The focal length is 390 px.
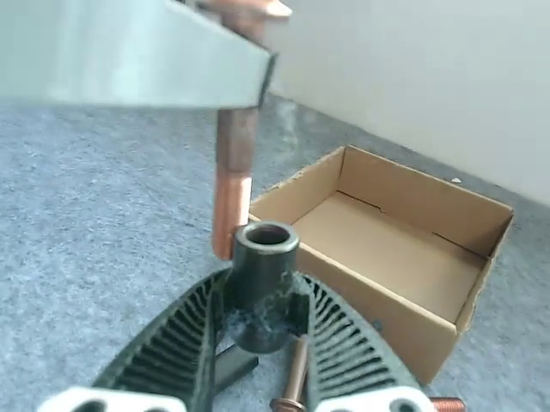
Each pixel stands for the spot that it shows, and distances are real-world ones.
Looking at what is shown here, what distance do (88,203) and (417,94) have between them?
14.85 inches

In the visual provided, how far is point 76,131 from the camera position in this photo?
45.8cm

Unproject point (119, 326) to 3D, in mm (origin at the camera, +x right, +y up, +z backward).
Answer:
(-104, -76, -245)

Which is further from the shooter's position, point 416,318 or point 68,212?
point 68,212

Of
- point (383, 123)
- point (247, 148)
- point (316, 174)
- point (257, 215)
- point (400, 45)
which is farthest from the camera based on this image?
point (383, 123)

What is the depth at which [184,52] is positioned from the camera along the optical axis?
0.067 meters

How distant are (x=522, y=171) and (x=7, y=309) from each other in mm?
477

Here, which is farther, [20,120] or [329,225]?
[20,120]

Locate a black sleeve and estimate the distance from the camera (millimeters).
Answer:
(262, 283), 106 millimeters

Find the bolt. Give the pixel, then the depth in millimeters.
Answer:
[233,181], 108 millimeters

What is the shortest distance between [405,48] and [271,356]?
38.2cm

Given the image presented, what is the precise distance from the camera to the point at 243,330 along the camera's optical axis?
0.369 ft

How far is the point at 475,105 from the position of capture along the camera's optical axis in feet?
1.396

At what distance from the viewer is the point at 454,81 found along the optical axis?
0.432 meters

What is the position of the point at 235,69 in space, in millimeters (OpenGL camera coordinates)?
(-10, 28, -80)

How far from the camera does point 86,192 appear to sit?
360mm

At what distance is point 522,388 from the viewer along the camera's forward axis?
0.772 ft

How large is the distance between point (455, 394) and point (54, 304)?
0.257 meters

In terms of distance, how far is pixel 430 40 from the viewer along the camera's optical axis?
0.433 metres
